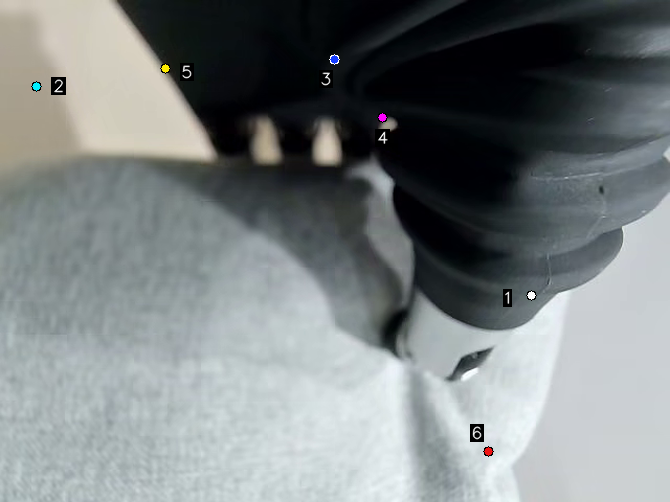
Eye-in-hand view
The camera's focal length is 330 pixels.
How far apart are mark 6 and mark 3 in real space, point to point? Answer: 126 millimeters
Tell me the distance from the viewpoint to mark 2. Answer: 149 millimeters
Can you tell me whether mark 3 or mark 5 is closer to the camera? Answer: mark 3
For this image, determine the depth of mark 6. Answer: 114 millimeters
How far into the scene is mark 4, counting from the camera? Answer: 74 millimeters
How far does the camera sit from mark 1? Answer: 64 millimeters
